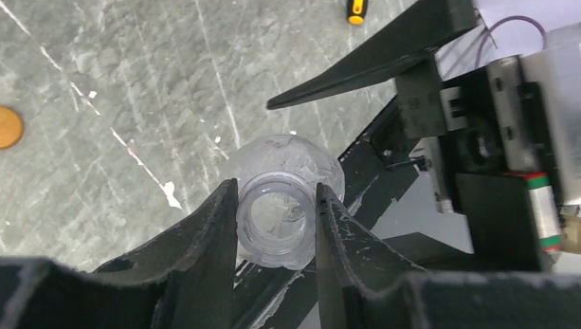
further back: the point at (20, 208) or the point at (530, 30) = The point at (530, 30)
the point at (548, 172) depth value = 15.5cm
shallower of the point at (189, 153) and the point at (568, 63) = The point at (568, 63)
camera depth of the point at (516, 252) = 16.8cm
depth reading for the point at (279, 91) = 53.6cm
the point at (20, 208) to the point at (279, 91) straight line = 31.2cm
